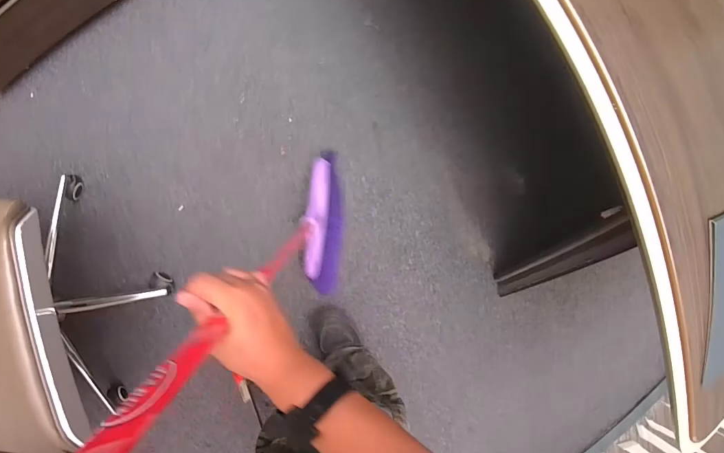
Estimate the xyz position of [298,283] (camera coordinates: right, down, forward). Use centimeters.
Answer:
(-15.7, 14.2, 103.4)

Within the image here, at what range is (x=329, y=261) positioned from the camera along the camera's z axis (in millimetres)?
1062

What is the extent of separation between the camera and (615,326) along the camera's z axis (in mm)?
1297

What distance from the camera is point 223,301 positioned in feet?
1.160

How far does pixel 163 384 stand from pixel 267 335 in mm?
126

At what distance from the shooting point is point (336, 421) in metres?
0.330

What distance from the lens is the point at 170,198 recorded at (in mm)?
975

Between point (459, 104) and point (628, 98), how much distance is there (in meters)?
0.817

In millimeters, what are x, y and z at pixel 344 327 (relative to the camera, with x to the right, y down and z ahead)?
(-39, 240, 991)

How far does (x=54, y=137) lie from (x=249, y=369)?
1.000 m

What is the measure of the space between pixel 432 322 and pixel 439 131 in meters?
0.522

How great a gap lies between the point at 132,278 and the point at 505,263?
39.95 inches

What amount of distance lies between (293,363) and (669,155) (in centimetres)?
46.2

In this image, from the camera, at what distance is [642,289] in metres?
1.341

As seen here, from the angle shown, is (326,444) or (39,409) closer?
(326,444)

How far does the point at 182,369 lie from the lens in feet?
0.900

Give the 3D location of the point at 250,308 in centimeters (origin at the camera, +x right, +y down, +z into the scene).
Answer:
(-9.5, 7.1, 35.0)

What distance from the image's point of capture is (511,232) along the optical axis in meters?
1.161

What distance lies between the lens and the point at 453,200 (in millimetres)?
1143
